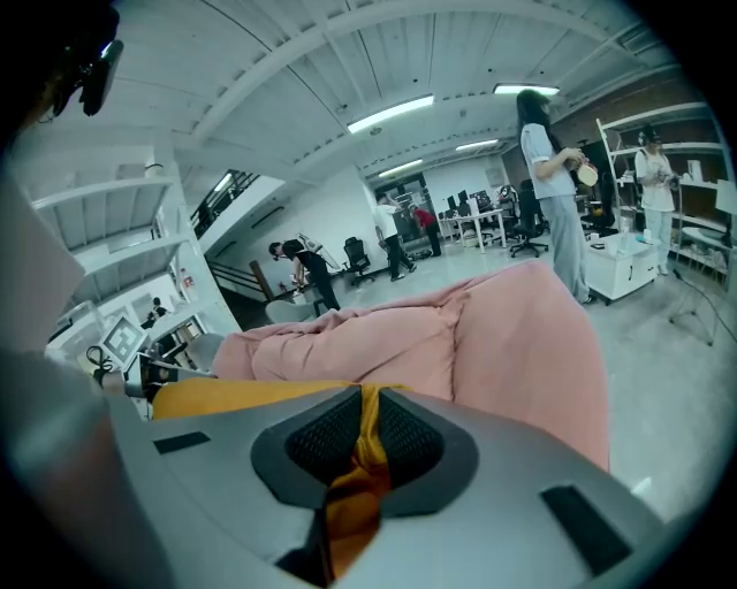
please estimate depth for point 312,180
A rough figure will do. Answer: 341 centimetres
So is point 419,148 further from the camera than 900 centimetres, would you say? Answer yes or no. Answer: no
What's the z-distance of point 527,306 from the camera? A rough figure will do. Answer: 13 centimetres
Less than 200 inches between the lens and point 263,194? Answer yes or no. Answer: yes
